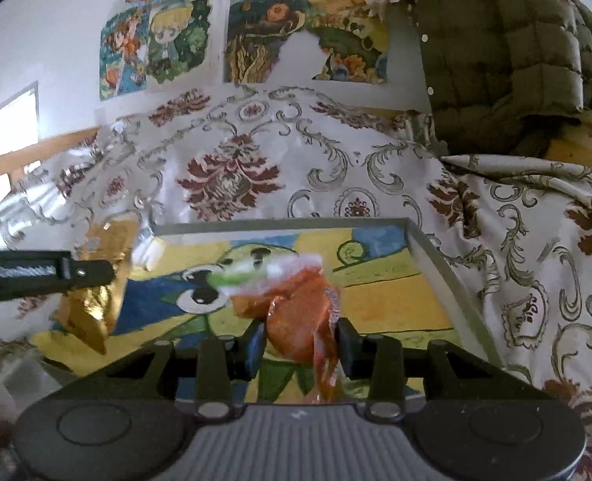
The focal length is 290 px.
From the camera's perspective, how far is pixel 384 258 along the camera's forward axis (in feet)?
1.08

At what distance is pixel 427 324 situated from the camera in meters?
0.23

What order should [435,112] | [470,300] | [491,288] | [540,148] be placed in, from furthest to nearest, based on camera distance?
1. [435,112]
2. [540,148]
3. [491,288]
4. [470,300]

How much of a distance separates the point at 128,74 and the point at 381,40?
91.1 centimetres

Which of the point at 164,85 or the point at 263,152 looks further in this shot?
the point at 164,85

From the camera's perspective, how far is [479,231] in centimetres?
35.6

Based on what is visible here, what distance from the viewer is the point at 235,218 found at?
395mm

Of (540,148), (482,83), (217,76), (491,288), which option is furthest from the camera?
(217,76)

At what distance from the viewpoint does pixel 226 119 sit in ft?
1.71

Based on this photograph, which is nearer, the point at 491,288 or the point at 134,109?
the point at 491,288

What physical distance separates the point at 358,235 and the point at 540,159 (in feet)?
1.05

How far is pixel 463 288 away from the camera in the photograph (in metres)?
0.22

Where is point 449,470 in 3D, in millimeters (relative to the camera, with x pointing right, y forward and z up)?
(25, 31, -37)

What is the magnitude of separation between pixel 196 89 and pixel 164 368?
0.73 meters

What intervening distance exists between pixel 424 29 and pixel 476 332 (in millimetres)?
690

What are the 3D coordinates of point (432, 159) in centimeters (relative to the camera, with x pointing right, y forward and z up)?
(25.2, 48.7, 15.3)

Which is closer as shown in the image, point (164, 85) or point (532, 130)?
point (532, 130)

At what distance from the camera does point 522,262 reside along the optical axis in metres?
0.26

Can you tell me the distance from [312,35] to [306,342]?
3.138 ft

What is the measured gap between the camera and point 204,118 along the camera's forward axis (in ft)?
1.74

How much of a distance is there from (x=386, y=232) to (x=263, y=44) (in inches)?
31.52

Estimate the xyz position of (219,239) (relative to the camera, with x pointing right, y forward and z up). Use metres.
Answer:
(-0.099, 0.375, 0.002)

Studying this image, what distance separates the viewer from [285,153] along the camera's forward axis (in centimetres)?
46.6
